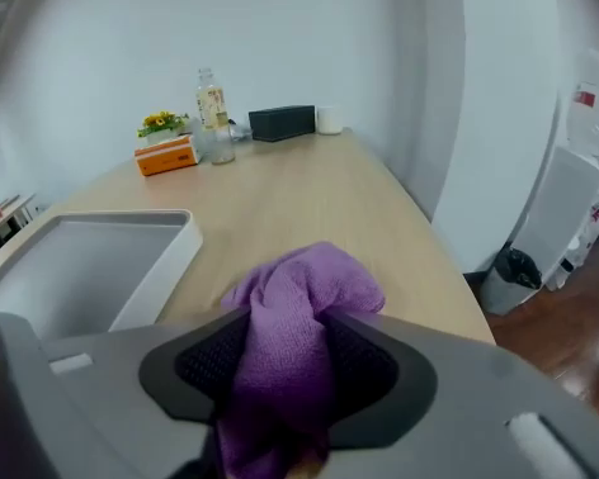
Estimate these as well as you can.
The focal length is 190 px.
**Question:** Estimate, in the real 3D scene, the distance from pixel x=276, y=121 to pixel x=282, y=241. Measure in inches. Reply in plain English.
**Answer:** Measured in 3D, the distance from pixel x=276, y=121 to pixel x=282, y=241 is 19.3 in.

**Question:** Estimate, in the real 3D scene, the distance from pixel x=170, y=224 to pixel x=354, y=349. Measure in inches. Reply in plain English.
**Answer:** Measured in 3D, the distance from pixel x=170, y=224 to pixel x=354, y=349 is 8.5 in.

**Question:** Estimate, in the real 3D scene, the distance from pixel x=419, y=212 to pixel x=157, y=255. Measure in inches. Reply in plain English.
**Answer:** Measured in 3D, the distance from pixel x=419, y=212 to pixel x=157, y=255 is 11.7 in.

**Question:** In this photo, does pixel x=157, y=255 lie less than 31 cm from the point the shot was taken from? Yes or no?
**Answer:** yes

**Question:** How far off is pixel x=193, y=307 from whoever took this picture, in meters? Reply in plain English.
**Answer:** The camera sees pixel x=193, y=307 at a depth of 0.135 m.

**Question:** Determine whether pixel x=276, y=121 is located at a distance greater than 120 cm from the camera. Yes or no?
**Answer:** no

